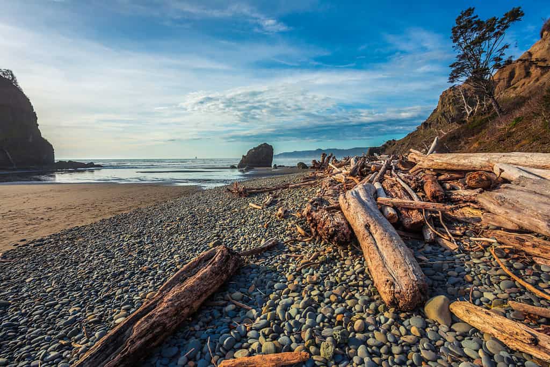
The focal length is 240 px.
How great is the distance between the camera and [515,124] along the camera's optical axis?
16531mm

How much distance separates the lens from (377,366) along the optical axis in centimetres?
250

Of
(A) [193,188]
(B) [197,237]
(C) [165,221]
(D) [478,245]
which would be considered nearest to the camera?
(D) [478,245]

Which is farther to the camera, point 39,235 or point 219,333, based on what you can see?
point 39,235

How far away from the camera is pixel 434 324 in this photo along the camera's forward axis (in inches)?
114

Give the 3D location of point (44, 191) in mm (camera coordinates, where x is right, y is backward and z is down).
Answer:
(-17523, -17984, 571)

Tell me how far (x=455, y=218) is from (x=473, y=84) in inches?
1274

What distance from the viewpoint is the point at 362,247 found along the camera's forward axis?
13.8ft

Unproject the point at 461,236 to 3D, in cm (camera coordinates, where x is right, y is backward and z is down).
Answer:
(365, -462, 104)

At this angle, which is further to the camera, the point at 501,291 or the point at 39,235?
the point at 39,235

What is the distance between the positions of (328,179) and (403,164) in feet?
10.2

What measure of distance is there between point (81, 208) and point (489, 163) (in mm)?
16675

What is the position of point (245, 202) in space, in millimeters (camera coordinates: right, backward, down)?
(-1282, -10367, 847)

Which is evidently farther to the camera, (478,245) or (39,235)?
(39,235)

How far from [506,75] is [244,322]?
57.1 meters

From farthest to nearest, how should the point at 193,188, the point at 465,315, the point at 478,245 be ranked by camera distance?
the point at 193,188 → the point at 478,245 → the point at 465,315

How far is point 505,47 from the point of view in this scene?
22844 mm

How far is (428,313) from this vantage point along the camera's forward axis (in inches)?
119

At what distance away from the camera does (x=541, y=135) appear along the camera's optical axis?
41.5 ft

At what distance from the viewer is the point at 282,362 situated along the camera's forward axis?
258 centimetres

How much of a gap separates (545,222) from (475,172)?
92.2 inches

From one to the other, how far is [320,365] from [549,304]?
9.49ft

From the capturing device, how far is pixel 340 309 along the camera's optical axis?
3299 mm
